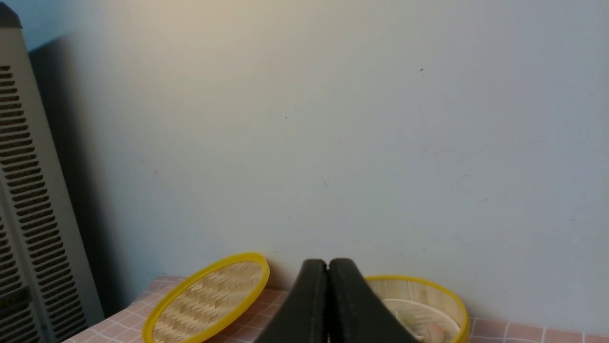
For this image, determine the depth of the grey slotted panel at (24, 191). Tell me briefly.
86.9 cm, roughly.

What distance separates the grey slotted panel at (24, 191) from the basket at (428, 296)? Answer in a sentence.
I'd say 80.0 cm.

Work out how far the basket at (428, 296) is from the camera's viewpoint. Answer in a sentence.
Its depth is about 67.7 cm.

For this image, is the camera closer to pixel (396, 290) or not, when compared with pixel (58, 241)? (Y/N)
Y

Which one is closer up, pixel (468, 280) or pixel (199, 72)? Answer in a sentence.
Pixel (468, 280) is closer to the camera.

